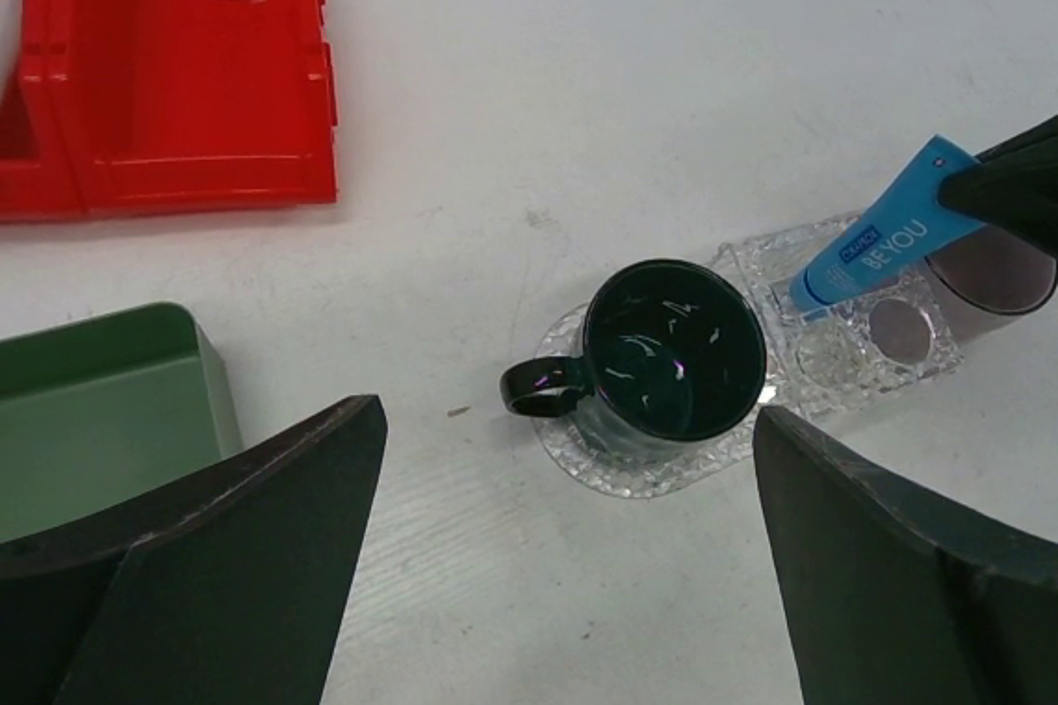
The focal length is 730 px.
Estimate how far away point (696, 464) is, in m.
0.406
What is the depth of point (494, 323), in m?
0.414
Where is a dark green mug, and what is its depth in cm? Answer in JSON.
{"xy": [665, 371], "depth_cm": 40.4}
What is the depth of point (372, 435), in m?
0.143
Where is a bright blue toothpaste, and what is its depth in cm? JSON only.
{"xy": [904, 225], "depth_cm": 32.4}
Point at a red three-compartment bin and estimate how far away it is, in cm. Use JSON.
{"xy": [171, 89], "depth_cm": 42.0}
